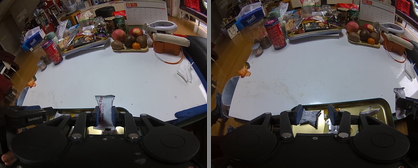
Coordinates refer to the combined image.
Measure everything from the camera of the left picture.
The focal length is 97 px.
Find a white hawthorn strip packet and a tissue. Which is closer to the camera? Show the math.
White hawthorn strip packet: pixel (105, 110), depth ≈ 14.0 cm
Tissue: pixel (185, 73), depth ≈ 29.2 cm
Depths: 14.0 < 29.2
Answer: white hawthorn strip packet
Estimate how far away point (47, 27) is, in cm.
201.4
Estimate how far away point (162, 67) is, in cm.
35.3
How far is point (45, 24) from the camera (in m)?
2.142
